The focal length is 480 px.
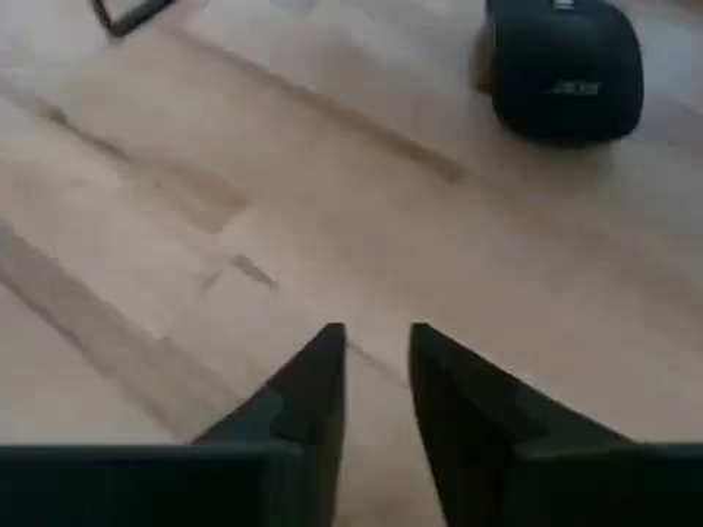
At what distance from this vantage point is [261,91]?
0.24m

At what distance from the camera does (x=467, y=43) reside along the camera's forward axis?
0.834 feet

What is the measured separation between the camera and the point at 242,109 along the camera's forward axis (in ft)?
0.77

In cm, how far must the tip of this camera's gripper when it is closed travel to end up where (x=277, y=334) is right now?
6.6

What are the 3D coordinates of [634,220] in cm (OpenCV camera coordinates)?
(11.1, -1.7, 18.8)

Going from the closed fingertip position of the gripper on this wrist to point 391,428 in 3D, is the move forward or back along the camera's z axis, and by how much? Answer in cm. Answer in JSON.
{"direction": "forward", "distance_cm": 3.8}

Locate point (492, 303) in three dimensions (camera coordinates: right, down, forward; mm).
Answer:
(50, 14, 170)

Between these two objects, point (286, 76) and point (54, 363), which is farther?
point (286, 76)

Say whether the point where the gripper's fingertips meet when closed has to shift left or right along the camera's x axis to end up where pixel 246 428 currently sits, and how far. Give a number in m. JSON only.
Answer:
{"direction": "left", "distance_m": 0.021}

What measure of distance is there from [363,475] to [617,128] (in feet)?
0.56

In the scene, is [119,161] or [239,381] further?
[119,161]

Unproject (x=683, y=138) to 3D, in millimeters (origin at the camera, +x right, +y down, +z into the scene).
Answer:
(145, -55, 211)

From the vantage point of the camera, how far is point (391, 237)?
0.615 ft

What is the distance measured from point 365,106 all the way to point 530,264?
0.11m

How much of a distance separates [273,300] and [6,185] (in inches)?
5.83

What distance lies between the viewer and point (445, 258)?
181mm

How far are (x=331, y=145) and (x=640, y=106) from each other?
0.13 m

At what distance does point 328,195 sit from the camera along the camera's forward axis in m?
0.20

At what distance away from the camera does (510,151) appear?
0.21 meters

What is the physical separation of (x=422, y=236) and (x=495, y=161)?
0.170 ft

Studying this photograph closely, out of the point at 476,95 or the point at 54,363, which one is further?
the point at 476,95

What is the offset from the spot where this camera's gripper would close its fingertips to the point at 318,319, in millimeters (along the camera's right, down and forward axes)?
(-19, 1, 60)

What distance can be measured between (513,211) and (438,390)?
0.412 feet

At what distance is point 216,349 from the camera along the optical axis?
0.16 m

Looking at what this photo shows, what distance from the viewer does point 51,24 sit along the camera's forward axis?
11.66 inches
